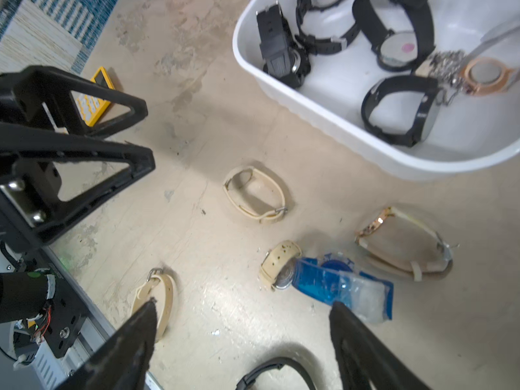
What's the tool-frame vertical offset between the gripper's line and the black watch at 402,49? Up 11.0 cm
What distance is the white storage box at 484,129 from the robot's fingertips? Around 24.0 cm
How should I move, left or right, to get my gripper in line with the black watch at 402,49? Right
